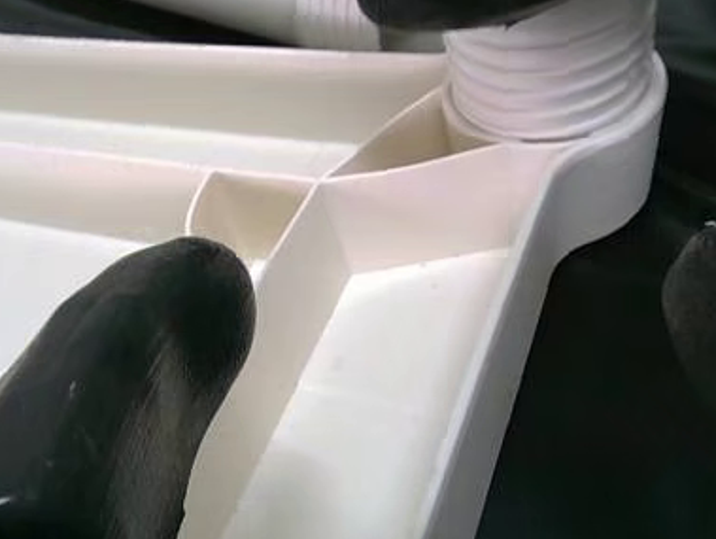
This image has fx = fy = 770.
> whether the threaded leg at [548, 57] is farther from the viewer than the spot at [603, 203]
no
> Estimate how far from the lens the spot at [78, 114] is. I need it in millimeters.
Depth: 255 millimeters.
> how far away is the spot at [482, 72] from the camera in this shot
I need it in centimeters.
I'd say 15.9 centimeters.
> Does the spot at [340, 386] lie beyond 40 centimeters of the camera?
no
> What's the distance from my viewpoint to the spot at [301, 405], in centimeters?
17.4 centimeters, roughly.
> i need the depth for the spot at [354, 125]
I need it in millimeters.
Roughly 214 millimeters.
